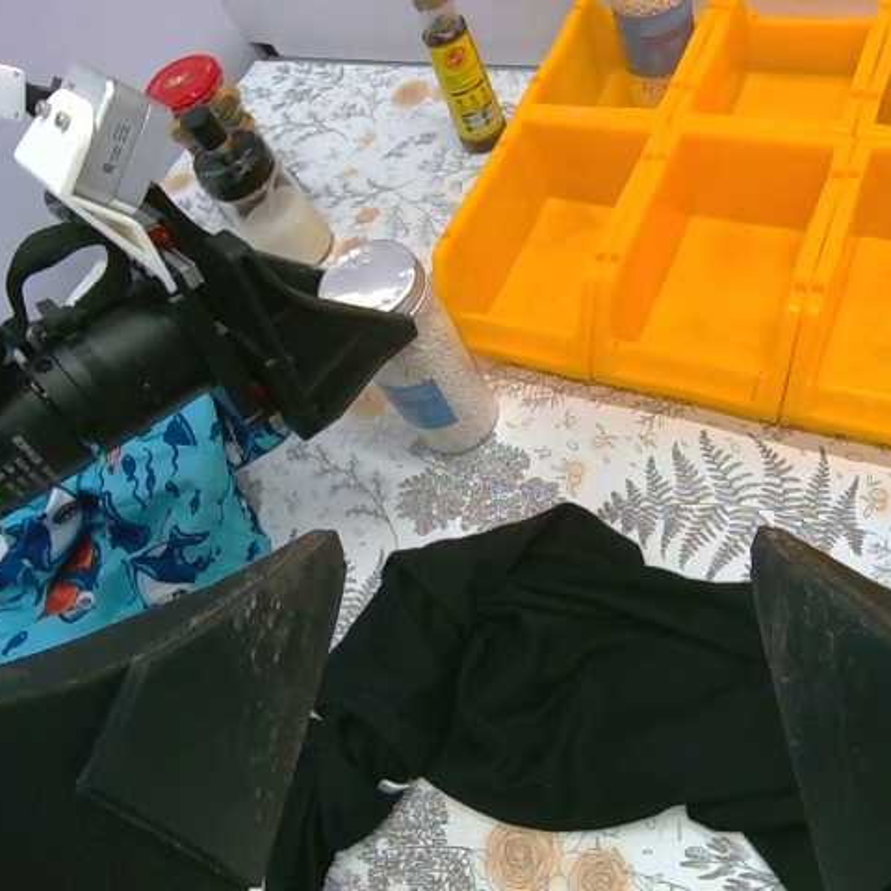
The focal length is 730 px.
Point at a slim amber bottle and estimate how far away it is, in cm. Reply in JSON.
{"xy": [479, 119], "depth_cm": 61.6}
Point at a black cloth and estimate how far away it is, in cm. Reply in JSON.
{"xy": [565, 685], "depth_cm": 39.5}
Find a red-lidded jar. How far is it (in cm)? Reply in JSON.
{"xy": [193, 82], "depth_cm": 55.7}
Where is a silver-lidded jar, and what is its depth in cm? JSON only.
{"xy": [433, 381], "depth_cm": 43.4}
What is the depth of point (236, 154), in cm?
54.0
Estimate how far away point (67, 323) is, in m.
0.29
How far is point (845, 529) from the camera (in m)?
0.41
